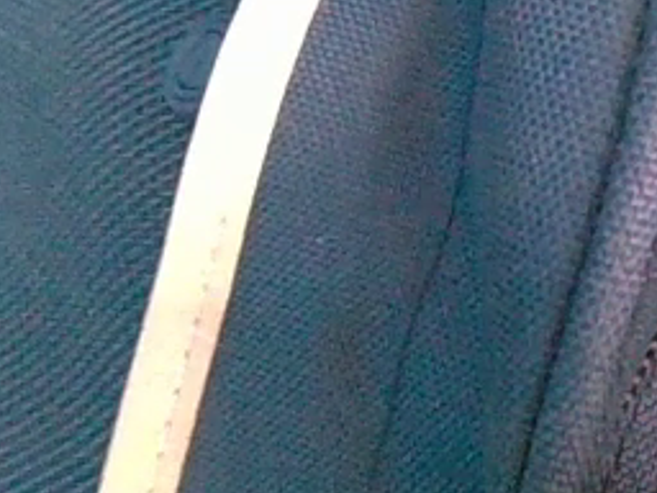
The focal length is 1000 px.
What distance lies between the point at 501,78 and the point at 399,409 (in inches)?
1.57

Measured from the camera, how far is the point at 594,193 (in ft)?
0.257

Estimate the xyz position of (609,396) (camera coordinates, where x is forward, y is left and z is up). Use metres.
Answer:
(0.078, -0.022, -0.012)

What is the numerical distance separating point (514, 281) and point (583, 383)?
11 mm

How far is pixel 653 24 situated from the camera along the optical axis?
7.6 cm

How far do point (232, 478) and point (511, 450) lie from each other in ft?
0.149

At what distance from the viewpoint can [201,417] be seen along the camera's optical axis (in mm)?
119

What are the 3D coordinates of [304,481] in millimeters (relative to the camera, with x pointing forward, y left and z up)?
(113, 2, -26)

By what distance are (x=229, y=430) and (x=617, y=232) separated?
58 millimetres

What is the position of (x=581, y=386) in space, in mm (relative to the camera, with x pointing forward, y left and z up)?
(77, -20, -11)

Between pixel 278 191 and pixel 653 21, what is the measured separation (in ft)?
0.168

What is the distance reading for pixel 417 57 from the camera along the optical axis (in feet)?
0.352

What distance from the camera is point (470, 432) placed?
101 mm

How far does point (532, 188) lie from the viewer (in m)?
0.081

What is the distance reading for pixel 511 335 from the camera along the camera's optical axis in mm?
82

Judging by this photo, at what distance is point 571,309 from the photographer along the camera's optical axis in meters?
0.078

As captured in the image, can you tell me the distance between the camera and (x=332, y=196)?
0.112 metres
